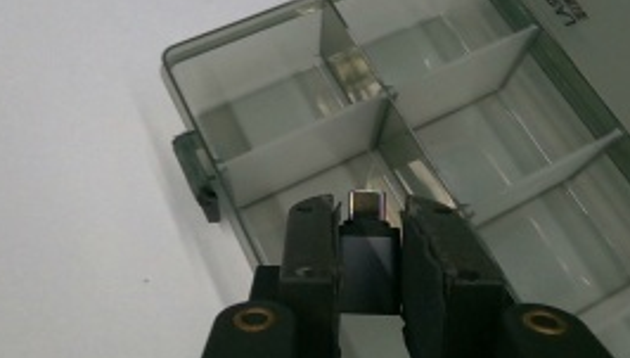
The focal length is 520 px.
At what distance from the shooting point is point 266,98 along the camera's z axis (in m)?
0.221

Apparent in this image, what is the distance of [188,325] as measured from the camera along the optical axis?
0.186 meters

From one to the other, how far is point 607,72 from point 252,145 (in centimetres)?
15.9

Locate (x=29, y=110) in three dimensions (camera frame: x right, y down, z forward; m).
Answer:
(-0.121, -0.029, 0.219)

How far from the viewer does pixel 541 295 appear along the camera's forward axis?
7.53 inches

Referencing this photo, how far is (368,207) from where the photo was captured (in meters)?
0.097

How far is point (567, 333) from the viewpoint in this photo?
63 millimetres

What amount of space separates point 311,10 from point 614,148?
12.1 cm

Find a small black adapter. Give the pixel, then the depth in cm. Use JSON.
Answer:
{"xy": [365, 264], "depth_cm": 9.2}

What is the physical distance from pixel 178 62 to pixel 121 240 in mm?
71

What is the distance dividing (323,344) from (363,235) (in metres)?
0.026

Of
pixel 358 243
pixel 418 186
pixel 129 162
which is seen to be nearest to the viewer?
pixel 358 243

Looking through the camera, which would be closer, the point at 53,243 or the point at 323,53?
the point at 53,243

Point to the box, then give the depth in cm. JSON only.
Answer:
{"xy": [477, 117], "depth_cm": 22.0}

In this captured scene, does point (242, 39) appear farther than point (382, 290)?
Yes

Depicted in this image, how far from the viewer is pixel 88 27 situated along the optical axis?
236mm

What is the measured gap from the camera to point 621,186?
205mm

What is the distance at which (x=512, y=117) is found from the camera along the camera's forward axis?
0.722ft

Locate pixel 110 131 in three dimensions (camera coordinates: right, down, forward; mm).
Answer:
(-86, -20, 216)
